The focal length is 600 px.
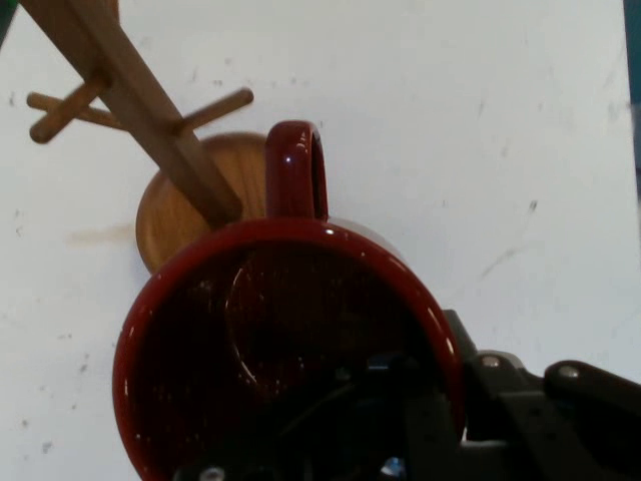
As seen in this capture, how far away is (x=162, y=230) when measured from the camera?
0.48 m

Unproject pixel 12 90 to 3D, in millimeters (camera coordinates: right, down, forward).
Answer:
(-309, -149, 612)

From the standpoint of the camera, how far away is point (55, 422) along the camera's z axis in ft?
1.49

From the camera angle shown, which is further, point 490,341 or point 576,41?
point 576,41

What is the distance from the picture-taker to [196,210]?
0.48 meters

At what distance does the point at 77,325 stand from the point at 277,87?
26.2cm

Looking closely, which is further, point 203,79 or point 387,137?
point 203,79

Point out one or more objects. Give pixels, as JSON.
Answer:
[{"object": "handle", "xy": [296, 170]}]

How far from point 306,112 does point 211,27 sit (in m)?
0.15

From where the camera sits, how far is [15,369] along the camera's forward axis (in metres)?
0.48

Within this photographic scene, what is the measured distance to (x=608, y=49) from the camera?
19.21 inches

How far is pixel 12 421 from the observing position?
0.46 meters

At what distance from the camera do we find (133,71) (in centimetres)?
29.8

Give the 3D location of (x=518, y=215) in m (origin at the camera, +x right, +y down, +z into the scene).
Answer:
(0.144, -0.017, 0.444)

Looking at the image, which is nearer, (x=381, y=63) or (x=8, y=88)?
(x=381, y=63)

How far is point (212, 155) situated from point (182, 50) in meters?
0.16

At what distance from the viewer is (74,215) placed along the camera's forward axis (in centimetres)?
53.0

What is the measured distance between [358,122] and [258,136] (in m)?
0.08
